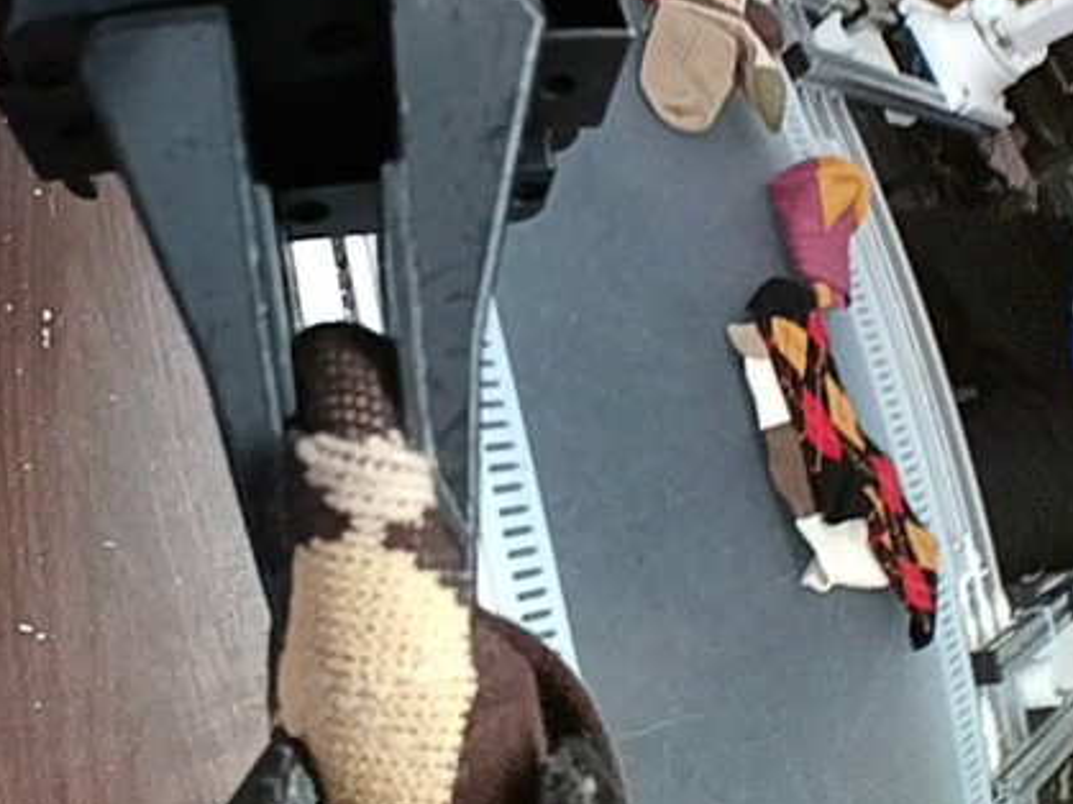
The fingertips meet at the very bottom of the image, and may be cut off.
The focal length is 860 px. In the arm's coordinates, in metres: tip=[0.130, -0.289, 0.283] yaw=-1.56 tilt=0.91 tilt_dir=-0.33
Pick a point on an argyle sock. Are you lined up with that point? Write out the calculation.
Argyle sock: at (372, 692)
Where the gripper would land if lowered straight down: (429, 780)
Error right in the picture ≈ -0.011 m
Error up in the picture ≈ 0.011 m
Picture right, in the arm's axes = (cos(yaw), sin(yaw)) = (cos(-1.56), sin(-1.56)) = (0.011, -1.000)
Picture up, in the arm's axes = (-sin(yaw), cos(yaw)) = (1.000, 0.011)
Move = error right * picture right + error up * picture up = -0.011 * (0.011, -1.000) + 0.011 * (1.000, 0.011) = (0.011, 0.011) m
Goal = tip + move = (0.130, -0.289) + (0.011, 0.011) = (0.141, -0.278) m
Length of the move = sqrt(0.011^2 + 0.011^2) = 0.016 m
Lined up (within 0.02 m)? 0.016 < 0.02, so yes
